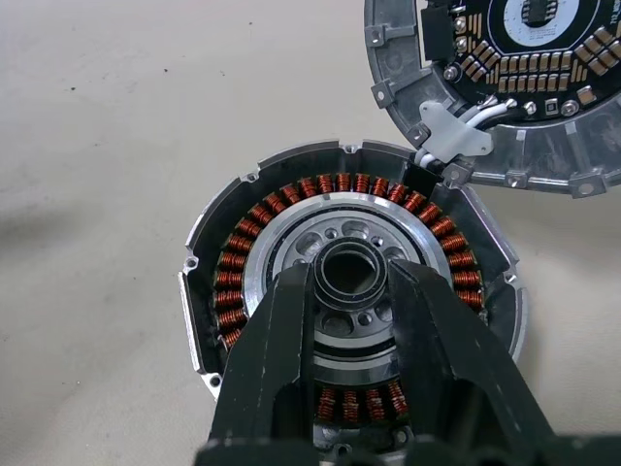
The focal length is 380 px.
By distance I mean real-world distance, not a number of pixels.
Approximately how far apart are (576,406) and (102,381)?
0.142 m

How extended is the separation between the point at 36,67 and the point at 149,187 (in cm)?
11.3

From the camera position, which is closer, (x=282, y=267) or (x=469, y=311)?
(x=469, y=311)

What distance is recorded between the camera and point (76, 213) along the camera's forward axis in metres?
0.151

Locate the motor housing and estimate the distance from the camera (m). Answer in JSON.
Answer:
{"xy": [353, 329], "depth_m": 0.097}

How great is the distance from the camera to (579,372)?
0.112 metres

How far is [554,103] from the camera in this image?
96mm

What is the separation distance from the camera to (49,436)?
0.111 m

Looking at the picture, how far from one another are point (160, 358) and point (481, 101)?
123 mm

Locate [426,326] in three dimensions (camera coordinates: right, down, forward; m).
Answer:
(0.023, 0.018, 0.073)

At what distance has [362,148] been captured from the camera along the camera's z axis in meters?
0.123

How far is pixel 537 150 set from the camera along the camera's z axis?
100 millimetres

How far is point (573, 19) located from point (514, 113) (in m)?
0.023

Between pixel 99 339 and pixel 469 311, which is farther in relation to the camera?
pixel 99 339

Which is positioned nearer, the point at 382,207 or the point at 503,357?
the point at 503,357

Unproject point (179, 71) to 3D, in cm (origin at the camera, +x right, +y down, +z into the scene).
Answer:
(-6.5, -8.3, 19.3)

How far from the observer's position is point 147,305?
0.426 feet

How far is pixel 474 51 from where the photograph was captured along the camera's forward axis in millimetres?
102

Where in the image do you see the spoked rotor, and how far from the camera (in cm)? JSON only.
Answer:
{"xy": [339, 256], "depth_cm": 11.1}
